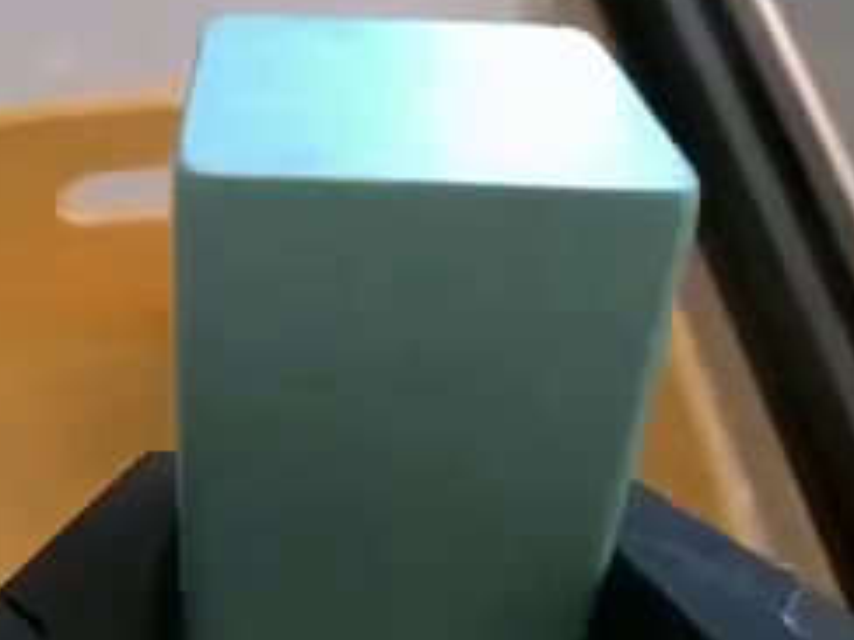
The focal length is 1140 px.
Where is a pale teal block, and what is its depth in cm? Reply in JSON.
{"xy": [432, 190], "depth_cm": 6.1}
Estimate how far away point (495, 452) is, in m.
0.070
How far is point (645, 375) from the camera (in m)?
0.068
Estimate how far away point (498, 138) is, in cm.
6.5
